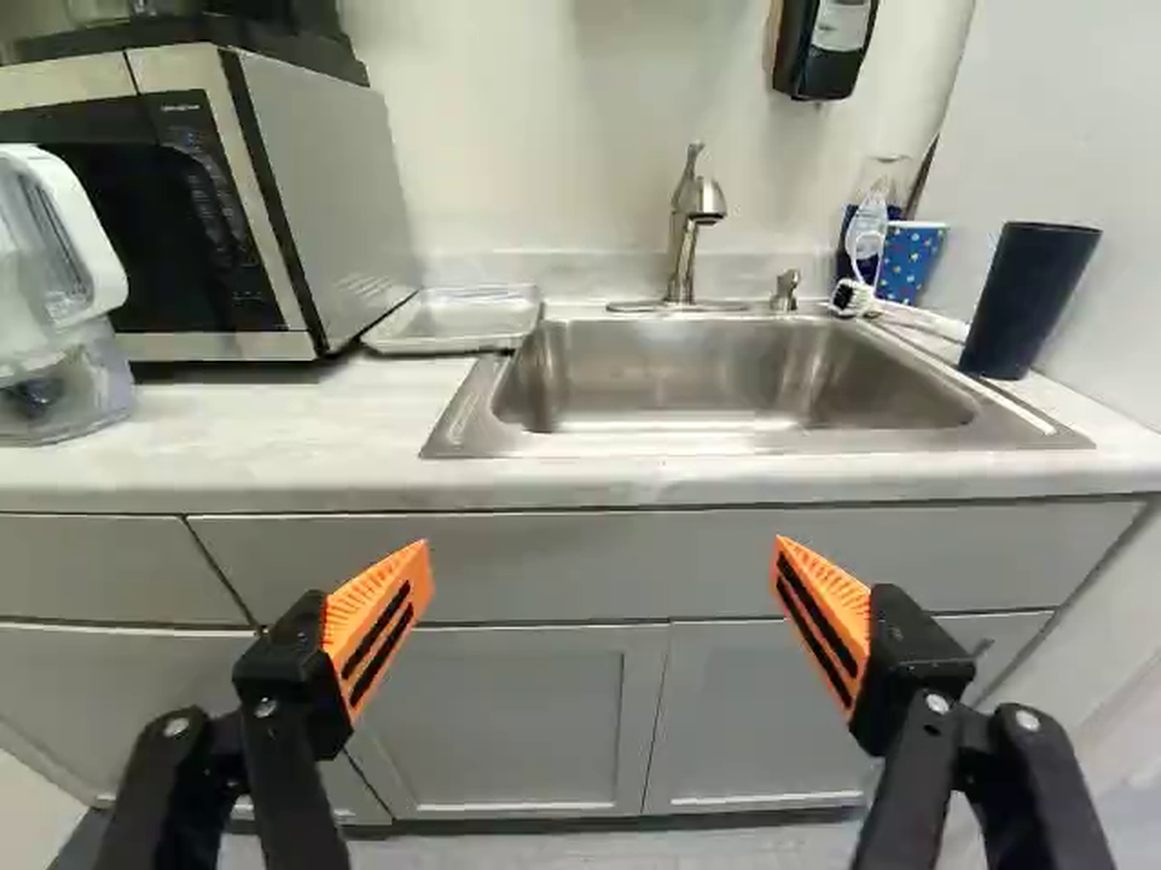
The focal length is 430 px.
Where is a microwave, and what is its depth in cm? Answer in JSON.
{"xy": [236, 171], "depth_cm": 40.4}
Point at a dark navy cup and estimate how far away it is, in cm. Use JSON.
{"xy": [1042, 258], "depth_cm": 44.5}
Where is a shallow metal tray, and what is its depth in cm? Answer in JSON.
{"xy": [441, 318], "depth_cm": 71.7}
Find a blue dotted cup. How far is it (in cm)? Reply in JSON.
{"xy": [913, 249], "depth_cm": 68.0}
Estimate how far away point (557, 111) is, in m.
0.725
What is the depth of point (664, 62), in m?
0.693
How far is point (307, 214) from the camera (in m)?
0.481
